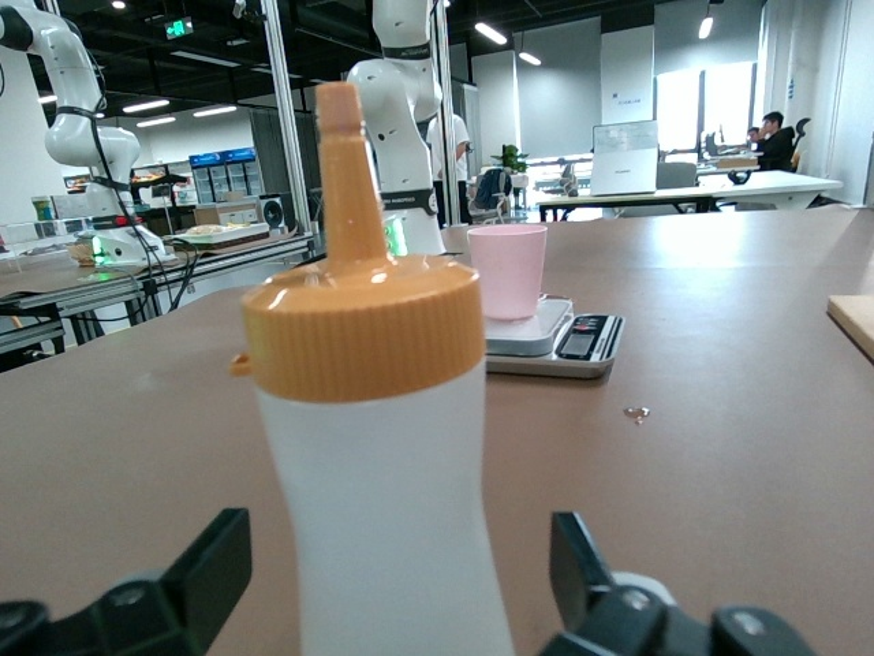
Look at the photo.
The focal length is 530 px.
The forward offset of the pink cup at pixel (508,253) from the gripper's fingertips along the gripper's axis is 32.6 centimeters.
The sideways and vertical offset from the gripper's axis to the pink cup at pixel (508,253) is 7.6 centimeters right and 9.2 centimeters up.
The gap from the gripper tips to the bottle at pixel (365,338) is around 9.0 centimeters.
